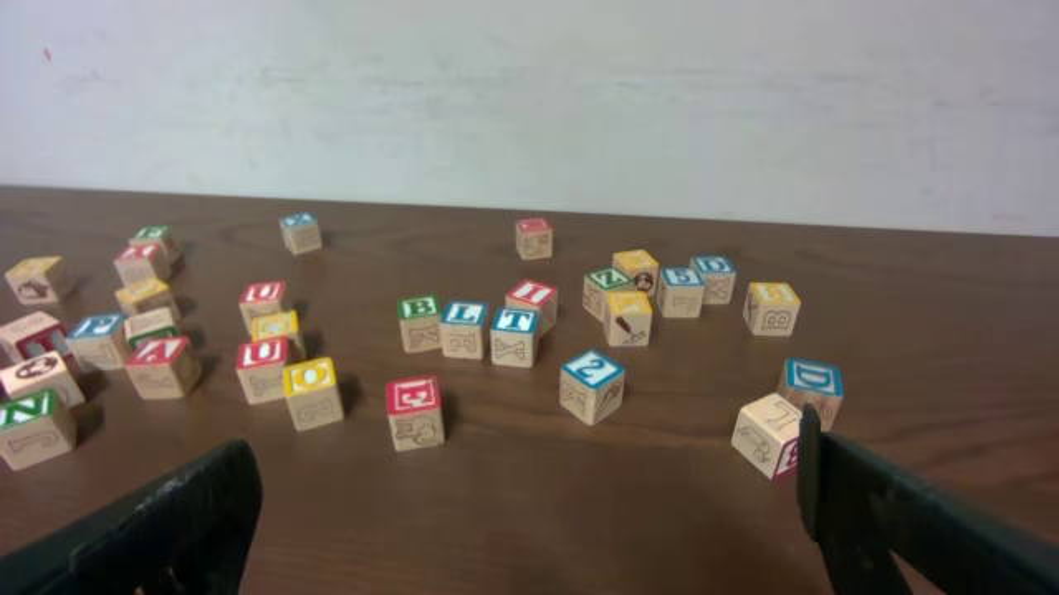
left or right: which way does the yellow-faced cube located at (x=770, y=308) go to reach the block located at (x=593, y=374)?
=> left
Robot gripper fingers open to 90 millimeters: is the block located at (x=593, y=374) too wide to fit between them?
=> no
